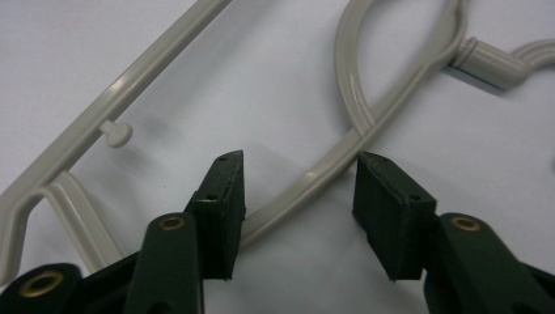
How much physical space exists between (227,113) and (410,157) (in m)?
0.078

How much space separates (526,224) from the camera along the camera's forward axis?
101mm

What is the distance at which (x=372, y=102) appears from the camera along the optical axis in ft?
0.404

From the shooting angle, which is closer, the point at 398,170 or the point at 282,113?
the point at 398,170

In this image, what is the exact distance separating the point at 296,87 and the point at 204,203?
78 millimetres

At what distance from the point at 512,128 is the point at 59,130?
0.194m

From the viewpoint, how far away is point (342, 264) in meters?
0.100

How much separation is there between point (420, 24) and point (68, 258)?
177mm

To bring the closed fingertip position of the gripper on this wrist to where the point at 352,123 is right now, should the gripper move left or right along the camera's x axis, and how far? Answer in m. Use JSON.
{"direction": "right", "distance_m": 0.022}

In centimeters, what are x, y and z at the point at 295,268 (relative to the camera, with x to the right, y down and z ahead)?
(0.6, 4.0, 10.0)

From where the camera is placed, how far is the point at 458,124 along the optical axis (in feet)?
0.384

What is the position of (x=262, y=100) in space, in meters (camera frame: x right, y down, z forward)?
(-0.006, -0.025, 0.127)

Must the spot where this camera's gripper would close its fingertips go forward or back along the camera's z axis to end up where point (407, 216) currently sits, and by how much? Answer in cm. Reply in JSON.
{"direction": "back", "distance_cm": 4.8}

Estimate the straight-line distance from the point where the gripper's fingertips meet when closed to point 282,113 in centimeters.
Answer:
2.9

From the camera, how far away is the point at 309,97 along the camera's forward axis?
4.96 inches

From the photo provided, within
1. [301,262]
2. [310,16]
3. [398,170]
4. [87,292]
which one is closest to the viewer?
[87,292]

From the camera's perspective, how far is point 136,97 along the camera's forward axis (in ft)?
0.418

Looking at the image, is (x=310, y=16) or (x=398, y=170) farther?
(x=310, y=16)

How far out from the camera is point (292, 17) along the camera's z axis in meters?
0.144

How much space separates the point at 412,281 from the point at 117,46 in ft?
0.550

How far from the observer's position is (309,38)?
5.43 inches

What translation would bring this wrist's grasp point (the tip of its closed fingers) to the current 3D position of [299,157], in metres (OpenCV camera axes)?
(0.000, -0.006, 0.003)

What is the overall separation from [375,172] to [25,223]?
0.404ft

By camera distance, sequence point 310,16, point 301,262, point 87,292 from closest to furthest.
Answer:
point 87,292 → point 301,262 → point 310,16

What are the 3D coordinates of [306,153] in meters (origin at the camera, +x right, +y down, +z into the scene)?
(0.012, -0.001, 0.116)

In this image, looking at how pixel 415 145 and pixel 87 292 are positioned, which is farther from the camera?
pixel 415 145

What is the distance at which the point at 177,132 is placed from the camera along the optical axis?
0.404 feet
